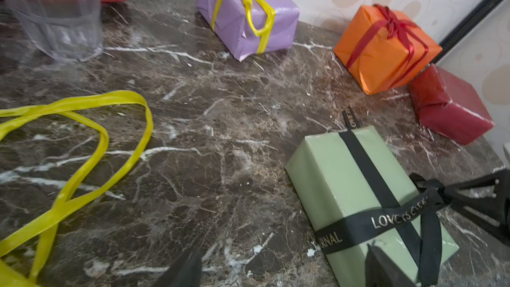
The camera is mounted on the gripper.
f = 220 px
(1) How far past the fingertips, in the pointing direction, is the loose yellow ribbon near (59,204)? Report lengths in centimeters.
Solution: 8.1 centimeters
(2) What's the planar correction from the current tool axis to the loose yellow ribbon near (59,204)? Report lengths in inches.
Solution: left by 7.5 inches, down by 1.8 inches
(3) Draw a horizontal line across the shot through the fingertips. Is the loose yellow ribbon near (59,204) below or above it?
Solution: above
